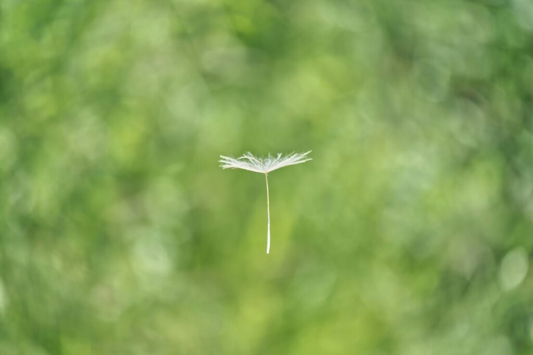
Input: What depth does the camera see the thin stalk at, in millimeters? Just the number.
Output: 131
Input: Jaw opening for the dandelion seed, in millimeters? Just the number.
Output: 13
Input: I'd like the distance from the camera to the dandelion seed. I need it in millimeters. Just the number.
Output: 125
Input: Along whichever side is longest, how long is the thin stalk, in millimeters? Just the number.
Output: 11
